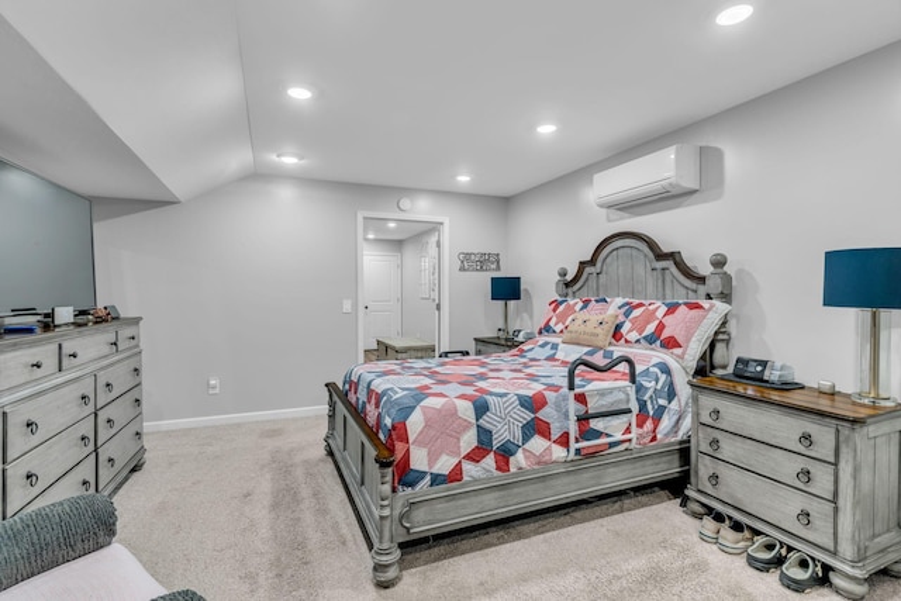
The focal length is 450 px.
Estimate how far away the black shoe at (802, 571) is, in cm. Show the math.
Edges: (779, 571), (823, 571)
Real span across the view ≈ 18.8 cm
Span in pixels = 823 - 779 = 44 px
Depth = focal length × real span / span in pixels = 450 × 18.8 / 44 = 192.3 cm
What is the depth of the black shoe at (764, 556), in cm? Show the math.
Edges: (745, 553), (786, 553)
Real span across the view ≈ 18.3 cm
Span in pixels = 786 - 745 = 41 px
Depth = focal length × real span / span in pixels = 450 × 18.3 / 41 = 200.9 cm
